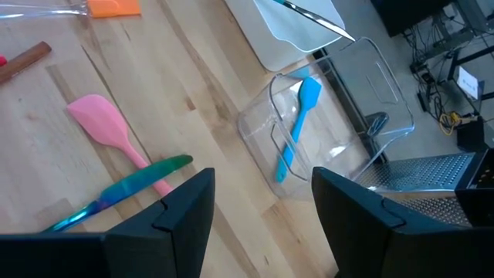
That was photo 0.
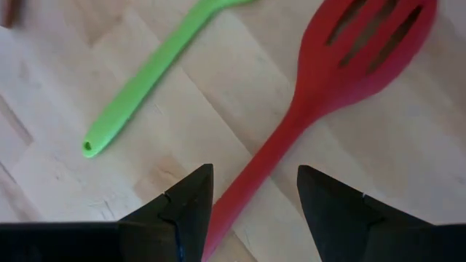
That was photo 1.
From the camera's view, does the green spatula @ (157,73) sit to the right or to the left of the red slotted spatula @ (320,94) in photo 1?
left
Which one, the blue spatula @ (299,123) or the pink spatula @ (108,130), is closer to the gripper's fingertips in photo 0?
pink spatula
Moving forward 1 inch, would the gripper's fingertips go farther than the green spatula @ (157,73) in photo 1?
No.
